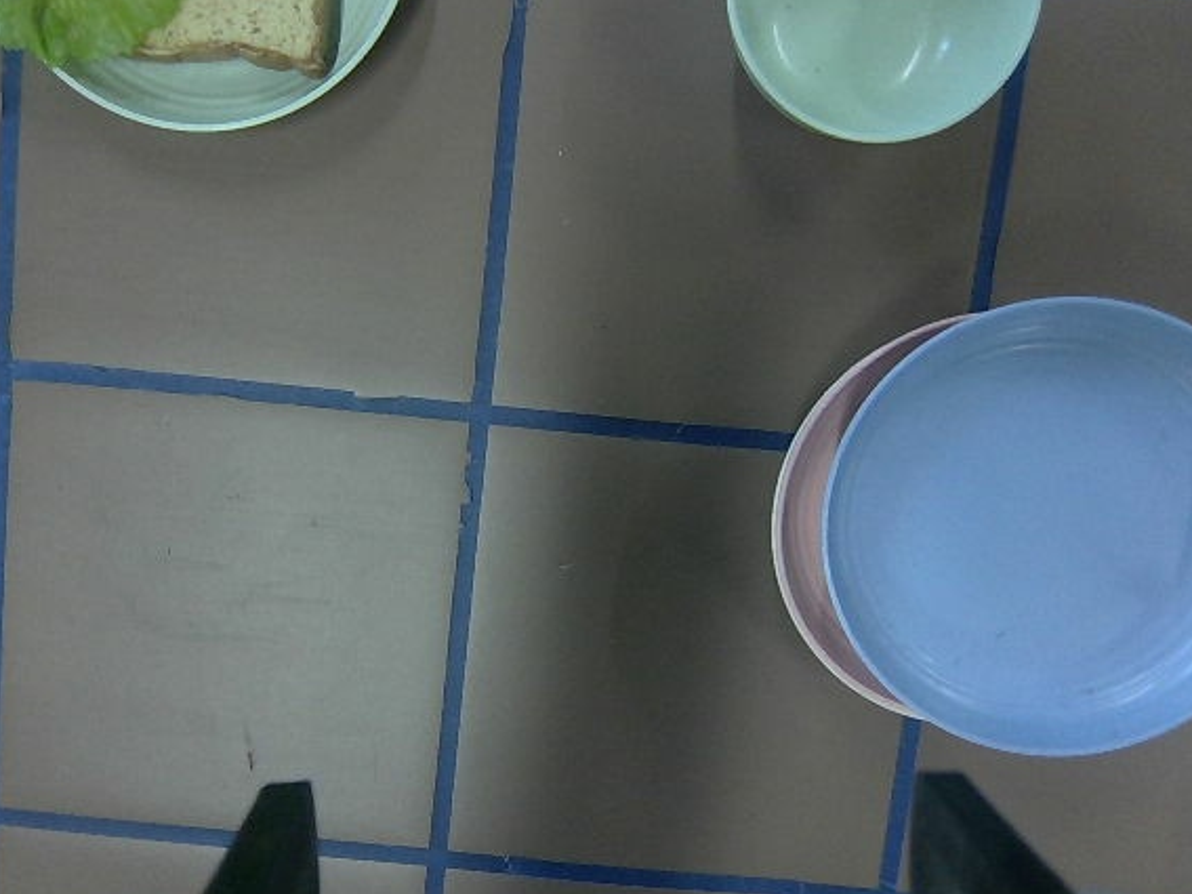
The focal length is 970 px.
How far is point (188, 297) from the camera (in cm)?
48.7
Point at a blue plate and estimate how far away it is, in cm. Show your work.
Pixel: (1014, 493)
Opposite edges: (1010, 306), (1010, 749)
Size in pixels = 749 - 306 = 443 px
Physical size ≈ 20.9 cm
Depth = focal length * physical size / size in pixels = 970 * 20.9 / 443 = 45.8 cm
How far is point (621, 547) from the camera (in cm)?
50.3
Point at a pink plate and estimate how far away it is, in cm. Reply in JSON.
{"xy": [799, 499], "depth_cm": 47.9}
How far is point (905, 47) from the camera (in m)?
0.465
